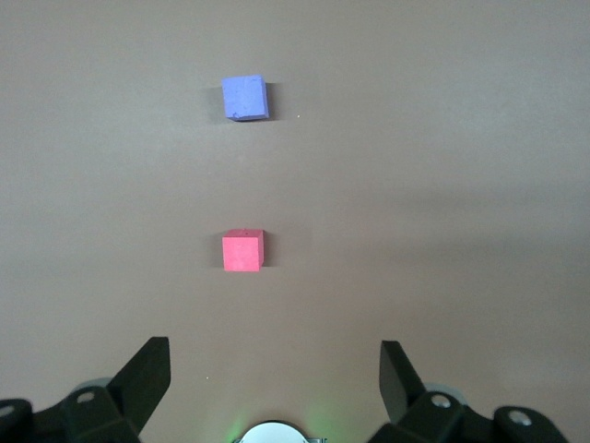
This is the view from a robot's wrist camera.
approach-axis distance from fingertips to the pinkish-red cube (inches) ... 16.9
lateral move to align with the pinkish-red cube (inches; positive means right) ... -3.2
